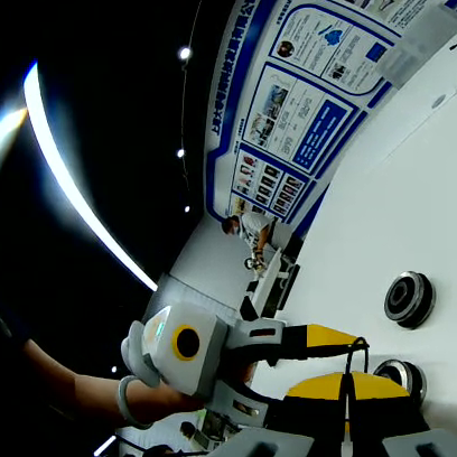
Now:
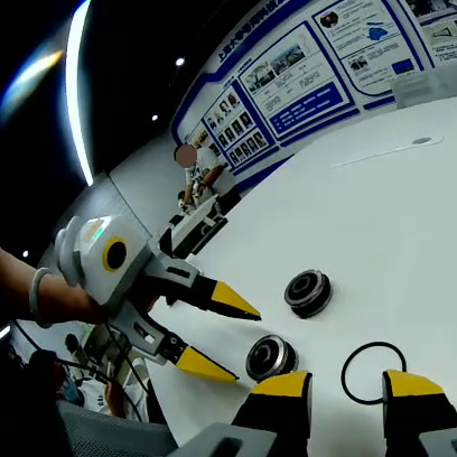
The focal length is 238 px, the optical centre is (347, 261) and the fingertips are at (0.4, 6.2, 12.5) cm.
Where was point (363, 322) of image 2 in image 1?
out of view
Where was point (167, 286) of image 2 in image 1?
[257, 350]
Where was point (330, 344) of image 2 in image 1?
[455, 346]
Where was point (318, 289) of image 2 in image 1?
[419, 291]
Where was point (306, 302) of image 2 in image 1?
[411, 311]
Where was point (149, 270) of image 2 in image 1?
[231, 343]
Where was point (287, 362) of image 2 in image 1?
[413, 384]
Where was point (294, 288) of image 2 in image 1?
[392, 301]
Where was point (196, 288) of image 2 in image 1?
[287, 341]
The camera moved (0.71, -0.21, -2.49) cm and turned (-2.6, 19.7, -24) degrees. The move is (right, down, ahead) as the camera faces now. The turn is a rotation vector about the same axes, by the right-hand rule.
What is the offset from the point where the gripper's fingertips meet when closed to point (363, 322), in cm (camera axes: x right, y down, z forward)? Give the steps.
Same point in image 1: out of view, so can't triangulate
Estimated depth: about 17.3 cm
Right of the camera = (x - centre x) * depth / focal length = (363 - 347) * 17.3 / 238 = 1.2 cm
Down from the camera = (y - centre y) * depth / focal length = (322 - 261) * 17.3 / 238 = 4.4 cm
From the fingertips = (right, down, depth) - fingertips = (1.2, 4.4, 17.3) - (0.4, 6.2, 12.5) = (0.8, -1.8, 4.8) cm
Between the fingers? no
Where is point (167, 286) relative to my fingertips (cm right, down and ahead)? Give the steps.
Same point in image 1: (257, 350)
Lens distortion: too large to triangulate
Estimated depth: about 16.3 cm
Right of the camera: about -15.7 cm
Down from the camera: about 2.1 cm
From the fingertips = (right, down, depth) - fingertips = (-15.7, 2.1, 16.3) - (0.4, 6.2, 12.5) = (-16.1, -4.1, 3.8) cm
Between the fingers? no
